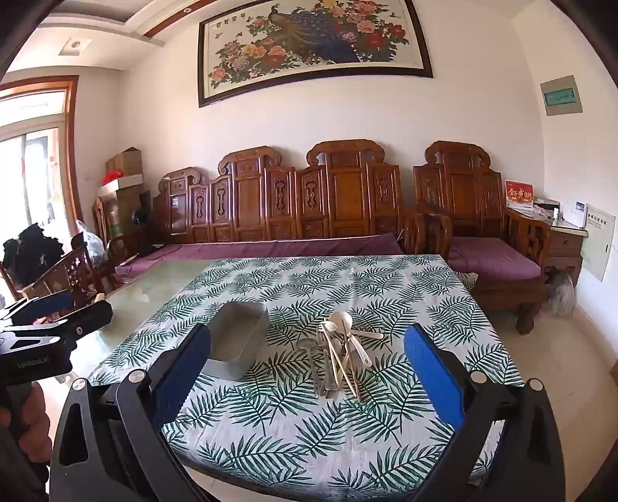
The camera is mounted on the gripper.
The distance between the lens and the surface at column 473, row 124 is 117.4 cm.
The camera is separated from the surface at column 260, row 165 by 159.1 cm.
Along the optical axis, the surface at column 428, row 246 is offset behind the surface at column 345, row 278 by 21.2 cm.
In the depth comparison of the surface at column 328, row 424 and the surface at column 265, row 170, the closer one is the surface at column 328, row 424.
Looking through the camera, the surface at column 413, row 390 is about 34.0 cm away.
The Euclidean distance from the surface at column 328, row 424 to the surface at column 428, row 246 measures 90.6 cm.
